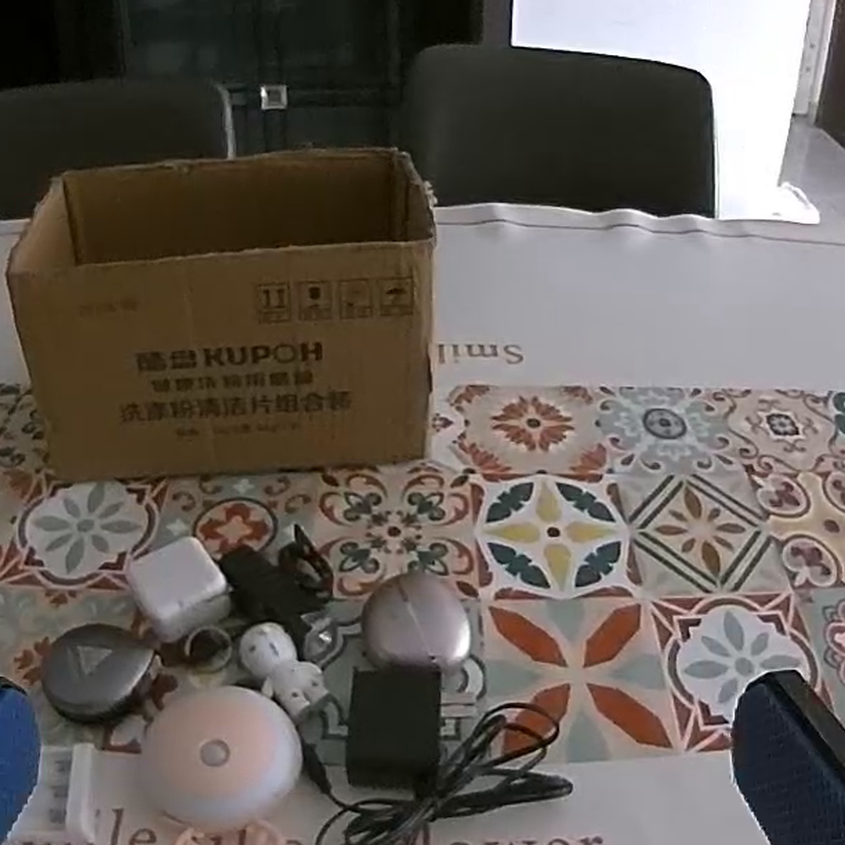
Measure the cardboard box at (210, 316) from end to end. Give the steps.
Physical size ≈ 22.9 cm
Edges: (18, 330), (431, 300)
Size in pixels = √((431 - 18)² + (330 - 300)²) = 414 px
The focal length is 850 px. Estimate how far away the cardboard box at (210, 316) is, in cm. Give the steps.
Depth = focal length × physical size / size in pixels = 850 × 22.9 / 414 = 47.0 cm
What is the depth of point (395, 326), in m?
0.46
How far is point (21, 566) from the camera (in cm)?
46.4
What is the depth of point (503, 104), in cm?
93.9
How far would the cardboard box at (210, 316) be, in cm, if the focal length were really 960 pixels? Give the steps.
Depth = focal length × physical size / size in pixels = 960 × 22.9 / 414 = 53.1 cm
